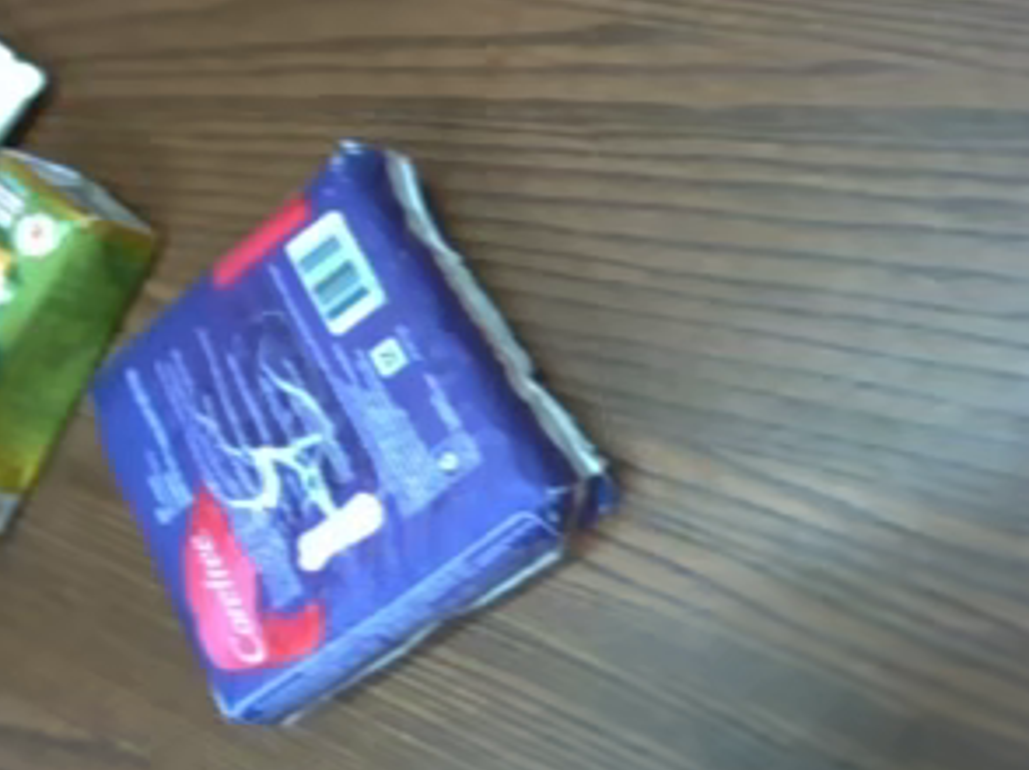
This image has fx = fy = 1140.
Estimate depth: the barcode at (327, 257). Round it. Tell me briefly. Estimated at 32 centimeters.
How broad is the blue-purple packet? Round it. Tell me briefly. Looks like 12 centimeters.
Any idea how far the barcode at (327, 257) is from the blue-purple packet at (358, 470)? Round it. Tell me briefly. Just about 6 centimeters.
